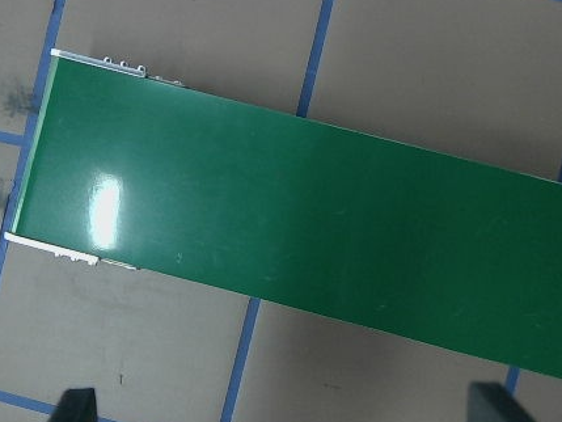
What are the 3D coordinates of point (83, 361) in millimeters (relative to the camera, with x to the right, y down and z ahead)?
(-185, 140, 563)

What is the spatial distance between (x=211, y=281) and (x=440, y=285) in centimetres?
18.1

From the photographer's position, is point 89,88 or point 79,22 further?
point 79,22

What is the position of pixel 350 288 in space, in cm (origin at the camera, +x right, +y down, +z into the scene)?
(5.5, 6.1, 49.0)

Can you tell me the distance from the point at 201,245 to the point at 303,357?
15.8 centimetres

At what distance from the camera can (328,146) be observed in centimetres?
48.4

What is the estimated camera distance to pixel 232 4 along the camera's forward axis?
547 mm

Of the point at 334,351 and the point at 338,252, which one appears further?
the point at 334,351

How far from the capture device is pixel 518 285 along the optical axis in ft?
1.621

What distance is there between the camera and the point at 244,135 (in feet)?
1.582

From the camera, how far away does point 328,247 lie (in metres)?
0.488

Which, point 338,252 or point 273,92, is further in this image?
point 273,92

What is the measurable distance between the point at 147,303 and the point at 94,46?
0.244 metres

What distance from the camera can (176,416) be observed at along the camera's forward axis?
0.568m

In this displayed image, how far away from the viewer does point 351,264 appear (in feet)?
1.605

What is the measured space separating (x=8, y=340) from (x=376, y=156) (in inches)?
14.86

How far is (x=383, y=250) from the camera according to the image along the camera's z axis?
489mm

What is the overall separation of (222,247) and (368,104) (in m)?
0.192

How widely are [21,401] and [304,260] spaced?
12.08 inches

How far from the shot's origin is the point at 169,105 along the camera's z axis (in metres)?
0.479

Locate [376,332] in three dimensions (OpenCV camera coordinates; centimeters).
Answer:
(8.7, 11.0, 56.9)
